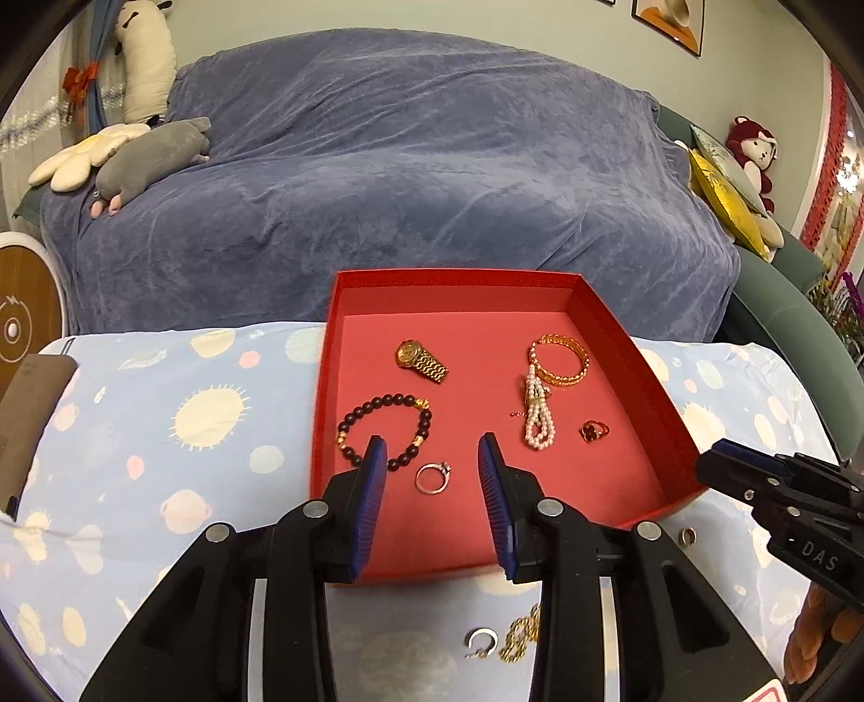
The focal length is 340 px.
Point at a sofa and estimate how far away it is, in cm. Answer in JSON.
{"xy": [432, 179], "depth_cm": 64.4}
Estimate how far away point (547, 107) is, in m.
0.858
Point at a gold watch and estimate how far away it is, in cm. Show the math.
Position in the image: (422, 360)
Edges: (397, 348), (447, 373)
Size in pixels = √((447 - 397)² + (373 - 348)²) = 56 px
Physical size ≈ 4.7 cm
Distance = focal length · physical size / size in pixels = 340 · 4.7 / 56 = 28.5 cm
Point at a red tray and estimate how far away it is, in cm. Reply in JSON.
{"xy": [642, 378], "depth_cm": 23.0}
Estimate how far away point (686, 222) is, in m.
0.772
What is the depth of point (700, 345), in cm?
34.7
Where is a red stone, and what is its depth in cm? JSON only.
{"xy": [594, 430], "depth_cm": 23.7}
